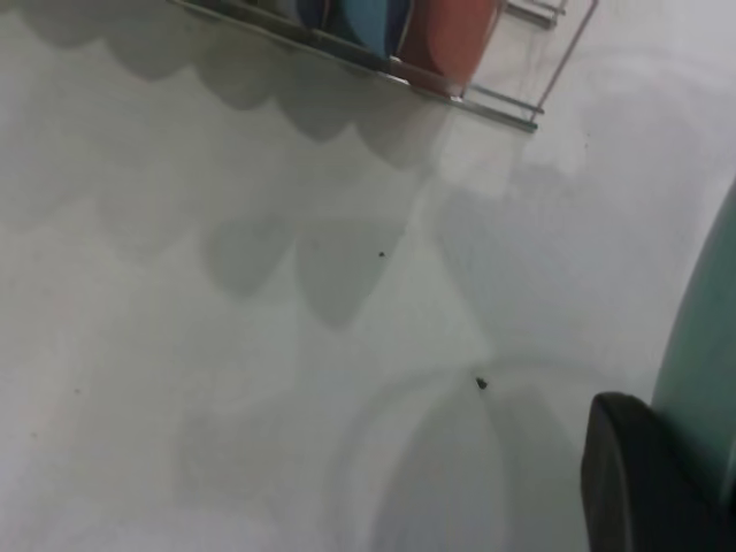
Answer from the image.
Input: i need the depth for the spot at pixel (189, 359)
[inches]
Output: Around 9.4 in
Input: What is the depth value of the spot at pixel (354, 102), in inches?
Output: Around 12.7 in
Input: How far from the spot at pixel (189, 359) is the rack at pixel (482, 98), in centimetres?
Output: Around 19.8 cm
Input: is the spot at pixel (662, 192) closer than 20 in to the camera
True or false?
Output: True
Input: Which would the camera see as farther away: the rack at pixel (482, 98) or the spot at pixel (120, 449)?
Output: The rack at pixel (482, 98)
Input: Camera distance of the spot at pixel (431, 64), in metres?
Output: Around 0.317 m
